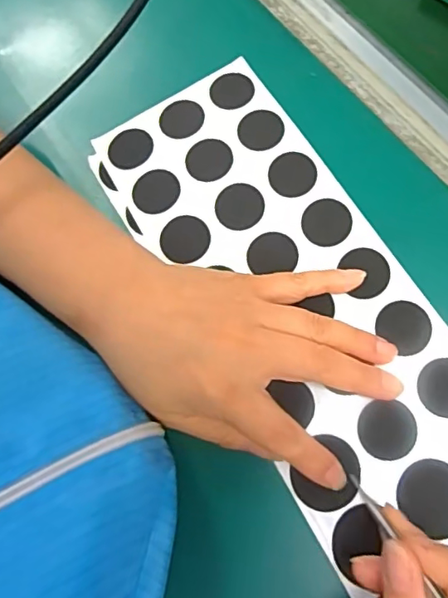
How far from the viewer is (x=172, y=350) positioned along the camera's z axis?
10.26 inches

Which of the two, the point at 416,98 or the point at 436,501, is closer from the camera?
the point at 436,501

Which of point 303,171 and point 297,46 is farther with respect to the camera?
point 297,46

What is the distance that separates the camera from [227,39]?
362mm

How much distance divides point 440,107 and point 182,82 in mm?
173

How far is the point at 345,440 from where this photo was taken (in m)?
0.28

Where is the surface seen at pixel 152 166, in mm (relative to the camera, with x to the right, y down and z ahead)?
(-45, -84, 342)

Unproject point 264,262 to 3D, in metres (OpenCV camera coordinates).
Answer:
(0.024, -0.022, 0.314)

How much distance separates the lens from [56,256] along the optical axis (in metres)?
0.28

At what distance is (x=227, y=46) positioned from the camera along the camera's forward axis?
1.181ft

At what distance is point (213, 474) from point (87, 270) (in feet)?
0.39

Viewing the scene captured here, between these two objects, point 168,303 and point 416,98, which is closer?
point 168,303

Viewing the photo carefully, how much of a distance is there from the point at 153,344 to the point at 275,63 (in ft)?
0.69

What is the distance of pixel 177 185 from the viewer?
1.100 ft

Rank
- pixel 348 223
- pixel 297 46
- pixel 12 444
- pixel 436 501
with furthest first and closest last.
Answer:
pixel 297 46 > pixel 348 223 > pixel 436 501 > pixel 12 444

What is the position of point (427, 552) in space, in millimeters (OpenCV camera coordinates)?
(78, 96, 211)

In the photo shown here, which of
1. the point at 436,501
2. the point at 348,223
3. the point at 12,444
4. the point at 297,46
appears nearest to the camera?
the point at 12,444

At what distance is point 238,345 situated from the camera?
25.6 centimetres

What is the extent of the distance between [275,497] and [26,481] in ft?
0.39

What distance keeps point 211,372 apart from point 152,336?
34 mm

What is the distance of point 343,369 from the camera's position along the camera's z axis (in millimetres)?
268

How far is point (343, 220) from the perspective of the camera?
31.1 centimetres

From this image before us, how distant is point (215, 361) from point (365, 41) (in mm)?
251
